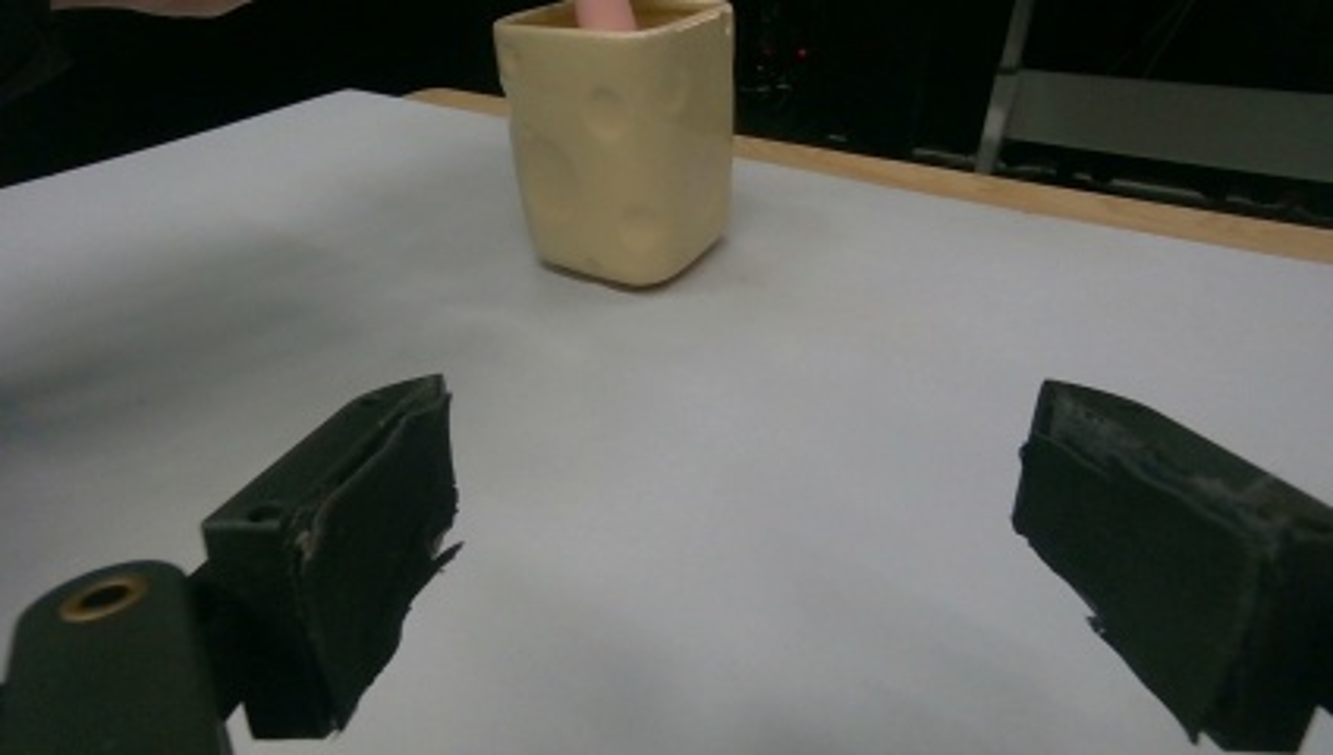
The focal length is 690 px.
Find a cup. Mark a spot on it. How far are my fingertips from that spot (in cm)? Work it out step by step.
Where the fingertips would meet: pixel (719, 416), depth: about 11.2 cm
Cup: pixel (617, 92), depth: about 25.9 cm
Forward = object depth - fingertip depth = 25.9 - 11.2 = 14.7 cm
Right of the fingertips: about -2.7 cm
Down from the fingertips: about -11.4 cm
Straight-line distance = sqrt(forward^2 + right^2 + down^2) = sqrt(14.7^2 + (-2.7)^2 + (-11.4)^2) = 18.8 cm
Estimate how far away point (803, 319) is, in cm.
29.2
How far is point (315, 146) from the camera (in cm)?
51.3
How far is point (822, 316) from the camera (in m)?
0.295
